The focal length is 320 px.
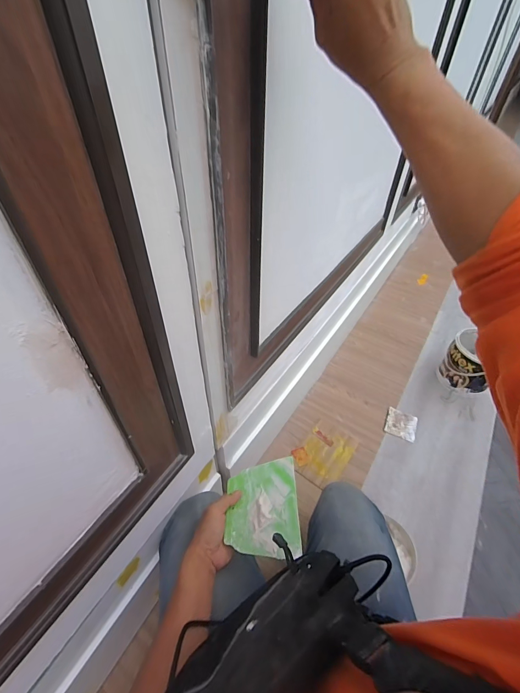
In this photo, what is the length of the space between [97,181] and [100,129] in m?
0.037

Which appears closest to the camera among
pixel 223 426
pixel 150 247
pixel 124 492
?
pixel 150 247

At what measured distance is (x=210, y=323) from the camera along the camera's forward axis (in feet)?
1.578

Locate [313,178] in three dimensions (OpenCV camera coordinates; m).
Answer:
(0.104, -0.328, 0.629)

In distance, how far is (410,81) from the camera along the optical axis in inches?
11.10

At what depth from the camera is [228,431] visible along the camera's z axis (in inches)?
29.00

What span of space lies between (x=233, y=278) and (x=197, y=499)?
46.3cm

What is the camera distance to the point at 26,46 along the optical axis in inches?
7.61

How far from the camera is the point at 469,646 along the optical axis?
0.192 meters

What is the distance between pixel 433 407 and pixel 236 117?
112.9cm

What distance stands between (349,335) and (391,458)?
59.8 cm

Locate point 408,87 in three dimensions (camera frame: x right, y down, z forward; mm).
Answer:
(130, -227, 283)

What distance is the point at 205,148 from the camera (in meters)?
0.332

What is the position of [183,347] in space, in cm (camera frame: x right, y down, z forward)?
(-10.8, 0.1, 45.8)

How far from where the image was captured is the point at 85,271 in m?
0.286

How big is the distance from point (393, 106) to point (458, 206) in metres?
0.113

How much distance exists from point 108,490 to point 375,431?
895 mm

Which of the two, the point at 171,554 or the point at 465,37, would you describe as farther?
the point at 465,37

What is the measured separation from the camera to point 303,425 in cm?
111.6

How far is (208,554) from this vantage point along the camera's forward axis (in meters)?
0.520

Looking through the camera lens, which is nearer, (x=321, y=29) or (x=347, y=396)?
(x=321, y=29)

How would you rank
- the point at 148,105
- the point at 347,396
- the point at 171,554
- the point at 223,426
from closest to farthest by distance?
the point at 148,105
the point at 171,554
the point at 223,426
the point at 347,396

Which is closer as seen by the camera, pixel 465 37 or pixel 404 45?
pixel 404 45
